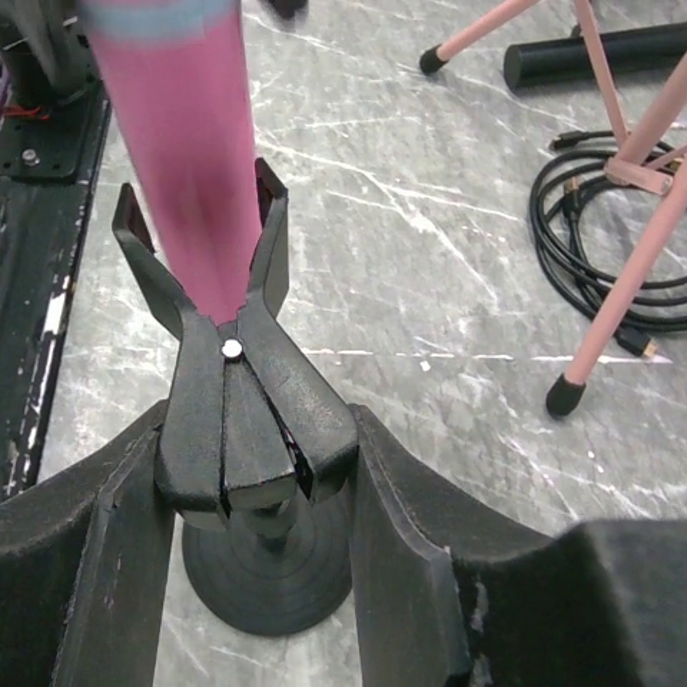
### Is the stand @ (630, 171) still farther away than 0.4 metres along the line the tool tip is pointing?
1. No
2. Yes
1. No

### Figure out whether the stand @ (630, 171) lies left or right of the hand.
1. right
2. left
1. right

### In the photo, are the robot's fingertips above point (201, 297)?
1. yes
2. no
2. no

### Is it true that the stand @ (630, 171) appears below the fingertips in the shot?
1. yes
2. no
2. no

